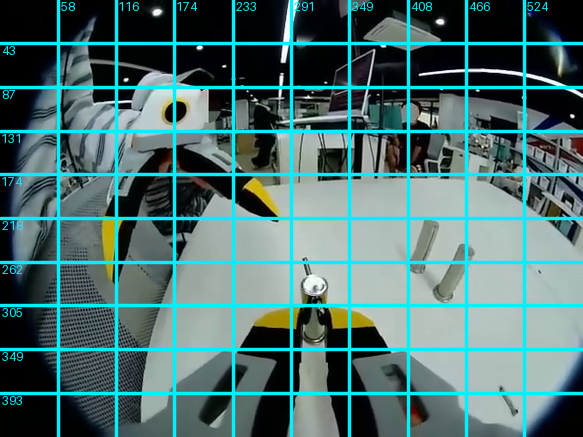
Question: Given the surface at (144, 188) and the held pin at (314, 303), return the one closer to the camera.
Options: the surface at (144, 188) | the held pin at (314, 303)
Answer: the held pin at (314, 303)

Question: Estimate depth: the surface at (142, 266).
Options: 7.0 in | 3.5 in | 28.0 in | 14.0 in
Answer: 7.0 in

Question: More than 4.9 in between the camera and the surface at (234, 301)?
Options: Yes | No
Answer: Yes

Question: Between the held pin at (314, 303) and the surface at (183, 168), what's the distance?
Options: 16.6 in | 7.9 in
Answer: 7.9 in

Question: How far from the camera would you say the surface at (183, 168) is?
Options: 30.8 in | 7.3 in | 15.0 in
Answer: 7.3 in

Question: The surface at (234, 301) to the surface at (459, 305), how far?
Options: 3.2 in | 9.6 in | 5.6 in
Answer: 9.6 in

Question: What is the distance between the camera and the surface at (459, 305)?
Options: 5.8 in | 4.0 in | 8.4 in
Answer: 5.8 in

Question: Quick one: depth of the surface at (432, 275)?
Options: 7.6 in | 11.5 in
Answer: 7.6 in

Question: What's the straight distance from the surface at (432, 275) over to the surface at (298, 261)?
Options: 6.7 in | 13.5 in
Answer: 6.7 in

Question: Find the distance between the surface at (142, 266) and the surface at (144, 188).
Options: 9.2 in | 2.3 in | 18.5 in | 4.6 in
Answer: 4.6 in

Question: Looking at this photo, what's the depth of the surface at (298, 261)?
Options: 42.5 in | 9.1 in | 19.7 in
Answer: 9.1 in

